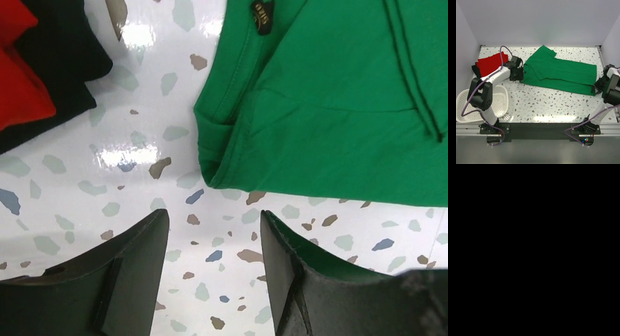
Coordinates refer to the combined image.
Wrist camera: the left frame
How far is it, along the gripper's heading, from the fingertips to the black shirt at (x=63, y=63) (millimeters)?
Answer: 41 millimeters
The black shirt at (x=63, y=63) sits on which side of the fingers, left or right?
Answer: Left
